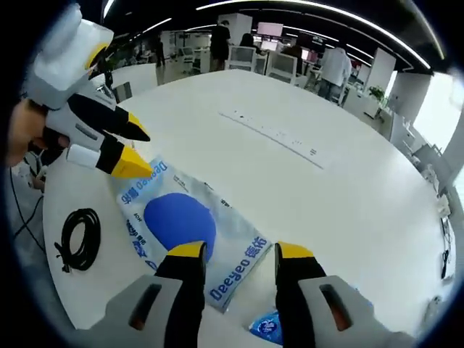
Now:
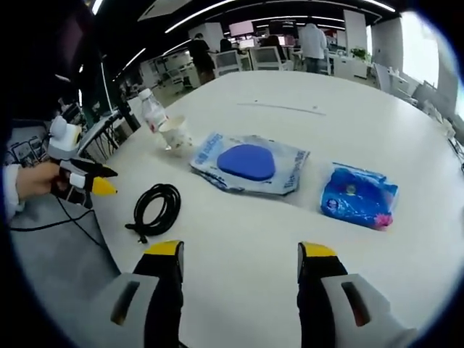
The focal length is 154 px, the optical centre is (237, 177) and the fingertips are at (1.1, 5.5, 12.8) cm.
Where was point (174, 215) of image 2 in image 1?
[92, 257]
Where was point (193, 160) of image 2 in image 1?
[120, 194]
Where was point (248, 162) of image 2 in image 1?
[181, 227]
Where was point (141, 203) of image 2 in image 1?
[69, 223]
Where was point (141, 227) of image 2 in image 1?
[66, 252]
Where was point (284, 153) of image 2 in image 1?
[235, 232]
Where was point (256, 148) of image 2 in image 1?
[199, 208]
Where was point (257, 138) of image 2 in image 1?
[208, 190]
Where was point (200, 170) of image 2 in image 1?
[123, 212]
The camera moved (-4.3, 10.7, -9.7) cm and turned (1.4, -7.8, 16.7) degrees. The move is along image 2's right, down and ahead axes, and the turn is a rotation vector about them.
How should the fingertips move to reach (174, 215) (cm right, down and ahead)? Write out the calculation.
Match in image 1: (92, 257)
Lens distortion: too large to triangulate
Depth ≈ 23.2 cm
Right of the camera ≈ -10.5 cm
Down from the camera ≈ 6.3 cm
Offset = (right, down, depth) - fingertips = (-10.5, 6.3, 23.2) - (1.1, 5.5, 12.8) = (-11.6, 0.8, 10.4) cm
Between the fingers? no
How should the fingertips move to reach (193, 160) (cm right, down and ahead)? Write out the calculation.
Match in image 1: (120, 194)
Lens distortion: too large to triangulate
Depth ≈ 29.5 cm
Right of the camera ≈ -8.9 cm
Down from the camera ≈ -3.3 cm
Offset = (right, down, depth) - fingertips = (-8.9, -3.3, 29.5) - (1.1, 5.5, 12.8) = (-10.0, -8.8, 16.7) cm
Between the fingers? no
